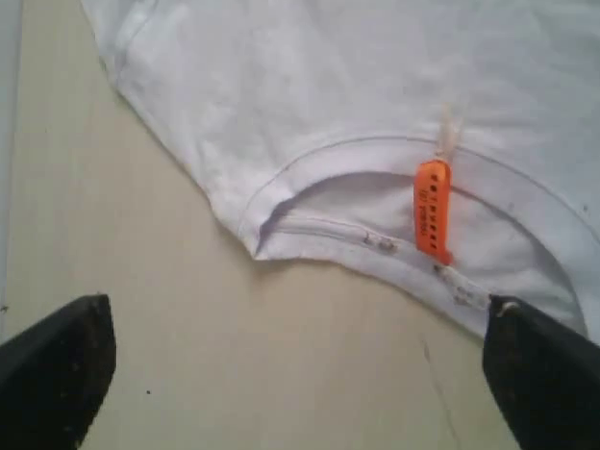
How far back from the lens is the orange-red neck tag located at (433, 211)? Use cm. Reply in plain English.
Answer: Estimated at 21.6 centimetres.
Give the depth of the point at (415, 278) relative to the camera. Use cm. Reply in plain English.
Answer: Its depth is about 24.1 centimetres.
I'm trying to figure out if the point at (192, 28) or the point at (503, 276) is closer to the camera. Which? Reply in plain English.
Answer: Closer: the point at (503, 276)
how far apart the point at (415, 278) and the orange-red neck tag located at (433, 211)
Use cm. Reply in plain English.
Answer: That's roughly 4.2 centimetres.
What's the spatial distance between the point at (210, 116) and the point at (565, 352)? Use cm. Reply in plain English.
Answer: That's roughly 24.6 centimetres.
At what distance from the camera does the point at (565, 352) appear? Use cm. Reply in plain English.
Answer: The camera is 9.0 centimetres from the point at (565, 352).
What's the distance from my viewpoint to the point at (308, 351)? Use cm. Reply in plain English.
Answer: About 28.7 centimetres from the camera.
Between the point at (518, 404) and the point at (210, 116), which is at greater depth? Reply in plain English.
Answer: My answer is the point at (210, 116).
